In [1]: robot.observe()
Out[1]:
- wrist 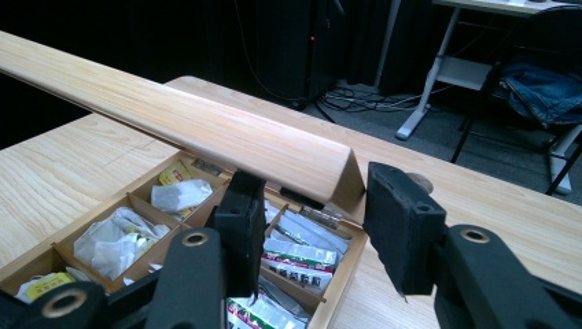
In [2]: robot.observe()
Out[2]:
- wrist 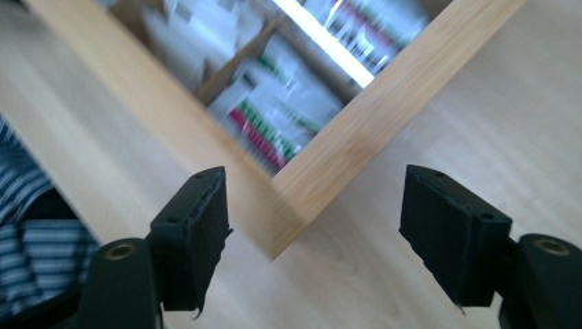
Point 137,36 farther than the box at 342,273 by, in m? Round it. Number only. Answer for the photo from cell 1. 0.91
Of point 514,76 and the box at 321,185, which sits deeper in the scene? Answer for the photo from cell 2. point 514,76
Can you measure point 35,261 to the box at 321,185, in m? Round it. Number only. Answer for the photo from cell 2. 0.22
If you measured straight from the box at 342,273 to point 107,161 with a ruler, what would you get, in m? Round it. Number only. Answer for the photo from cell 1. 0.38
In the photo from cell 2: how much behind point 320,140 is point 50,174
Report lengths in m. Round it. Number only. 0.08
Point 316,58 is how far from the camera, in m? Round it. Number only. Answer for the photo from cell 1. 1.73
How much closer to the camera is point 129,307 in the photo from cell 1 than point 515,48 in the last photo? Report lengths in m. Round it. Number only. 0.16
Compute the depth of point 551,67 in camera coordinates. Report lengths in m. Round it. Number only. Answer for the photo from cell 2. 0.22
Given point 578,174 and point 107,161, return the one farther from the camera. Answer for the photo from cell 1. point 578,174
